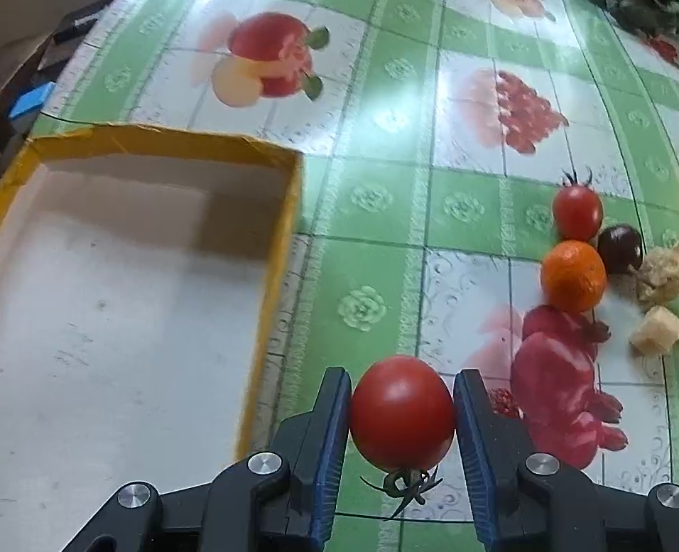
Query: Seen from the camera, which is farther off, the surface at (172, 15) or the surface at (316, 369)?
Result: the surface at (172, 15)
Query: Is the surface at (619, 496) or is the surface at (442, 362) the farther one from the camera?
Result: the surface at (442, 362)
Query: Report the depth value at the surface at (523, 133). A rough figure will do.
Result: roughly 27 cm
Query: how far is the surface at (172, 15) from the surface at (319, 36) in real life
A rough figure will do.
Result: roughly 12 cm
